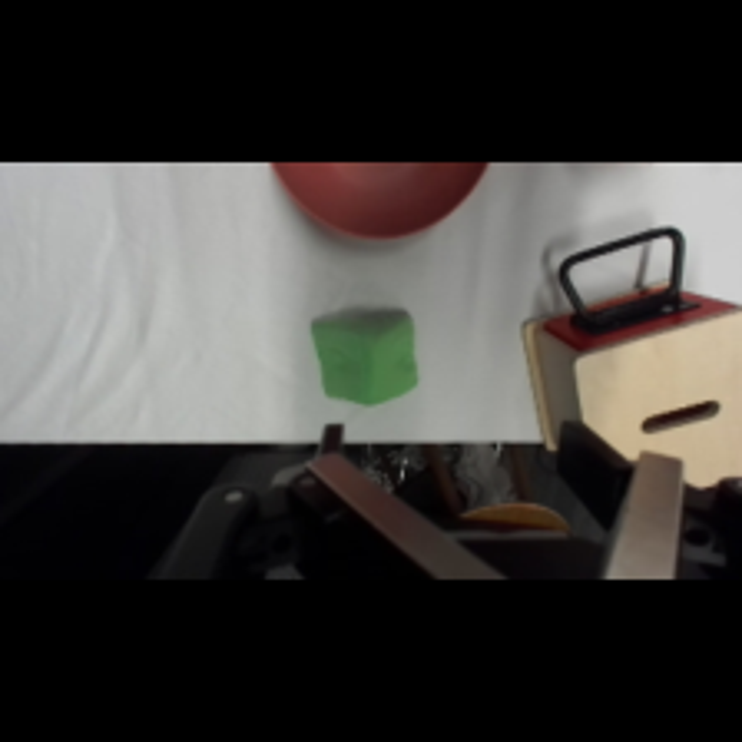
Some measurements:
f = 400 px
Operator: To move the pink bowl seen at 359,200 onto the spot where the block seen at 366,359 is, which way and how far in camera left/right, up/down and forward/back? Use millimetres.
Robot: Right: 5 millimeters; down: 133 millimeters; forward: 32 millimeters.
Operator: Horizontal direction for moving the black handle seen at 660,303 to the pink bowl seen at 359,200? (left/right)
Robot: Left.
Operator: Can you confirm whether the block seen at 366,359 is narrower than 50 millimeters? Yes or no?
Robot: No.
